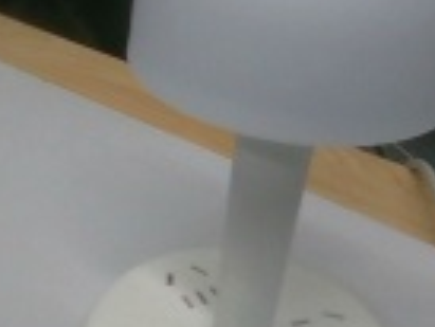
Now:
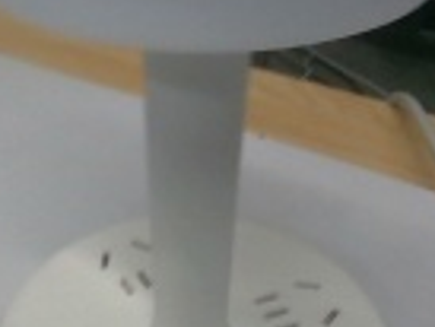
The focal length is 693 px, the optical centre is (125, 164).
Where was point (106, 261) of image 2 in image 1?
[170, 280]
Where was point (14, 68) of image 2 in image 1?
[81, 105]
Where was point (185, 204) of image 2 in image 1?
[254, 241]
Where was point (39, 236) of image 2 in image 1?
[105, 254]
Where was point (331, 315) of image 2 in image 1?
out of view
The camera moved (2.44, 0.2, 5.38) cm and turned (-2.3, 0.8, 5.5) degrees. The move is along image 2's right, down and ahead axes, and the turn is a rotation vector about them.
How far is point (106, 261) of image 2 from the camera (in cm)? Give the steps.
Same point in image 1: (170, 280)
Lens distortion: small
Corrected for the turn = (170, 280) rotated by (2.3, -0.8, -5.5) degrees = (170, 247)
Shift in x = 170 - 106 = 64 px
Pixels from centre = 170 - 125 = 45 px
Depth = (focal length · move right - pixels from centre · move ahead) / shift = (693 · 2.44 - 45 · 5.38) / 64 = (1690.92 - 242.1) / 64 = 1448.82 / 64 = 22.6 cm
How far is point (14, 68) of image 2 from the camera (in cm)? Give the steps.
Same point in image 1: (81, 105)
Lens distortion: small
Corrected for the turn = (81, 105) rotated by (2.3, -0.8, -5.5) degrees = (64, 82)
Shift in x = 64 - 14 = 50 px
Pixels from centre = 64 - 125 = -61 px
Depth = (focal length · move right - pixels from centre · move ahead) / shift = (693 · 2.44 - (-61) · 5.38) / 50 = (1690.92 - (-328.18)) / 50 = 2019.1 / 50 = 40.4 cm
